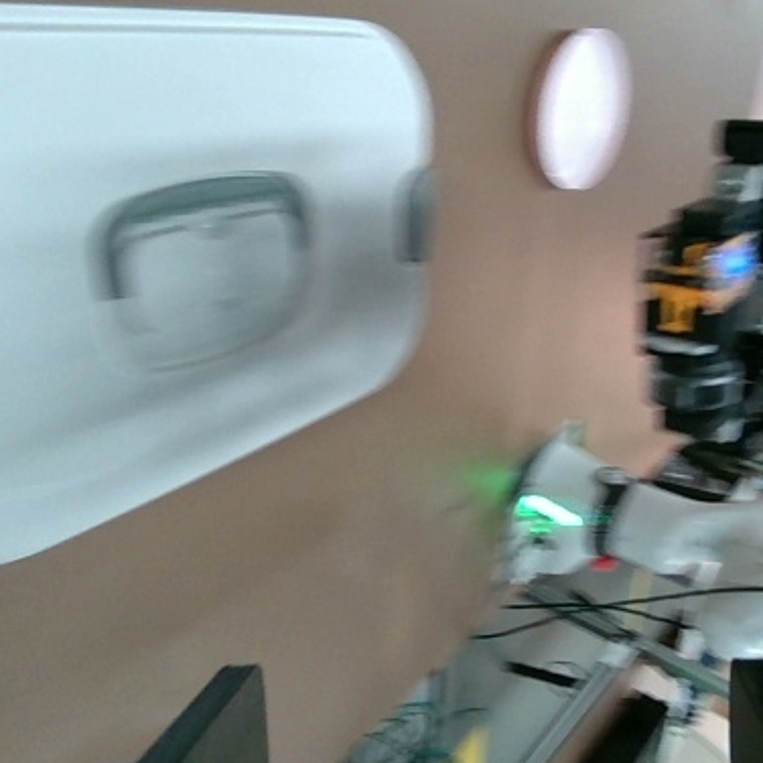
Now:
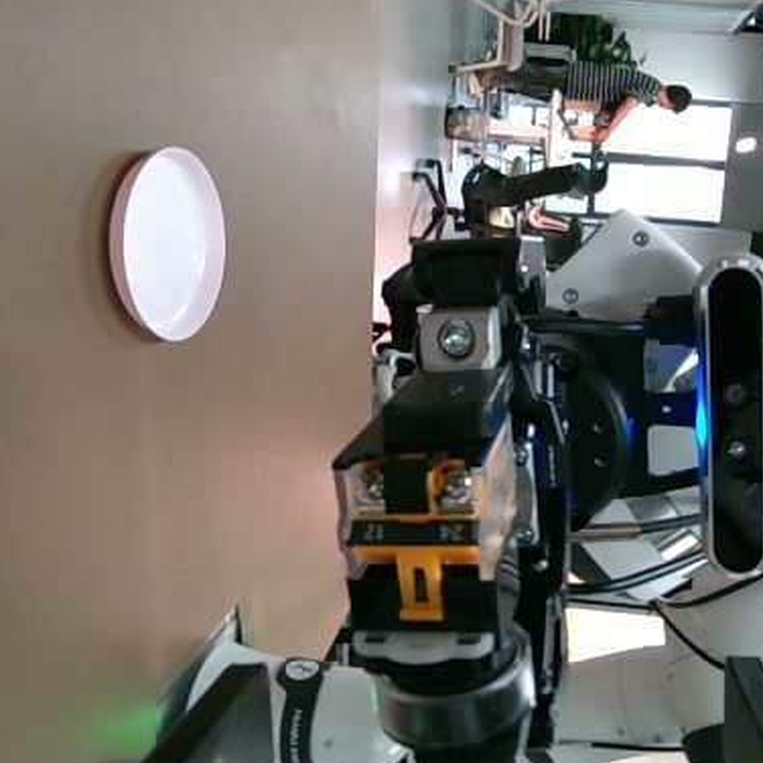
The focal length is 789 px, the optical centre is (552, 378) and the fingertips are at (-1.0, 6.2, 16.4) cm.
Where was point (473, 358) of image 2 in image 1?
[735, 194]
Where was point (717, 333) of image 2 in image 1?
out of view
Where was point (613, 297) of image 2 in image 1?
out of view
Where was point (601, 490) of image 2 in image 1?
out of view
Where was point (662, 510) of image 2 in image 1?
out of view
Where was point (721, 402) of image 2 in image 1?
out of view
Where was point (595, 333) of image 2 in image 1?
out of view
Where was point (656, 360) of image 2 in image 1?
out of view
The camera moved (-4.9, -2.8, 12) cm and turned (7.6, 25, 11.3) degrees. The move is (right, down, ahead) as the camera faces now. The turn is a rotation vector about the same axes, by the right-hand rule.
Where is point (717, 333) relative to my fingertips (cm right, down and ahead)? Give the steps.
Same point in image 1: out of view, so can't triangulate
Depth ≈ 27.1 cm
Right of the camera = (x − centre x) × depth ÷ focal length = (717 − 552) × 27.1 ÷ 789 = 5.7 cm
Down from the camera = (y − centre y) × depth ÷ focal length = (333 − 378) × 27.1 ÷ 789 = -1.5 cm
Offset = (right, down, depth) − fingertips = (5.7, -1.5, 27.1) − (-1.0, 6.2, 16.4) = (6.7, -7.7, 10.7) cm
Between the fingers? no
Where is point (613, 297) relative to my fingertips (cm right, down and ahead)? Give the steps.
Same point in image 1: out of view, so can't triangulate
Depth ≈ 30.6 cm
Right of the camera = (x − centre x) × depth ÷ focal length = (613 − 552) × 30.6 ÷ 789 = 2.4 cm
Down from the camera = (y − centre y) × depth ÷ focal length = (297 − 378) × 30.6 ÷ 789 = -3.1 cm
Offset = (right, down, depth) − fingertips = (2.4, -3.1, 30.6) − (-1.0, 6.2, 16.4) = (3.4, -9.3, 14.2) cm
Between the fingers? no
